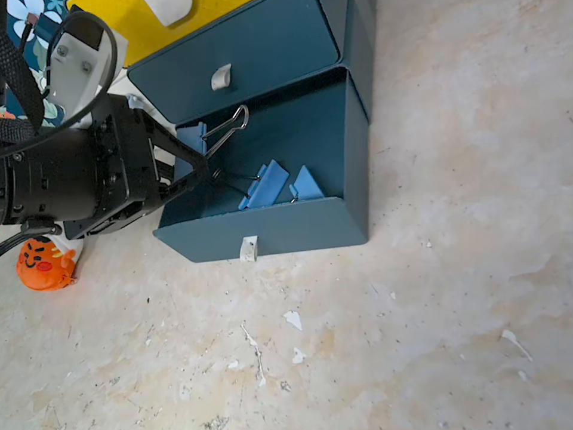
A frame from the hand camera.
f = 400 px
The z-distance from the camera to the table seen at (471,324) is 28.1 cm.
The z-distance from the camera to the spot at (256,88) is 37.0 cm.
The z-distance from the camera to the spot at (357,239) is 33.4 cm.
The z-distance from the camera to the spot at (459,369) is 27.1 cm.
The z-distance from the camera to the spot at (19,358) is 45.7 cm.
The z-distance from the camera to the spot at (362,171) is 35.2 cm.
